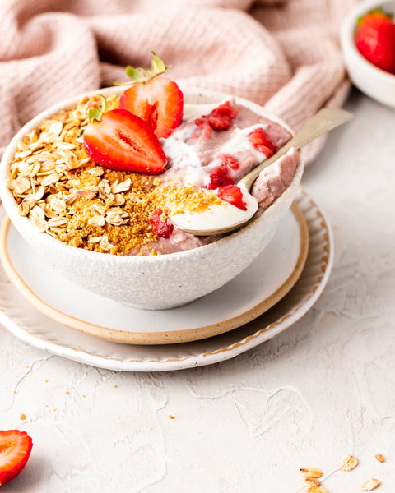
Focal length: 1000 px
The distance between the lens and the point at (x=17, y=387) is 45 cm.
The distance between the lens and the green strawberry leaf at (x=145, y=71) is 47 cm.
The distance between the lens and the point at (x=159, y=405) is 44 cm.
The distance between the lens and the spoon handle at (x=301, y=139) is 47 cm.
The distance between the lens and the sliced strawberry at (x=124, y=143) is 45 cm.
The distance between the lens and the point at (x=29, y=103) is 58 cm.
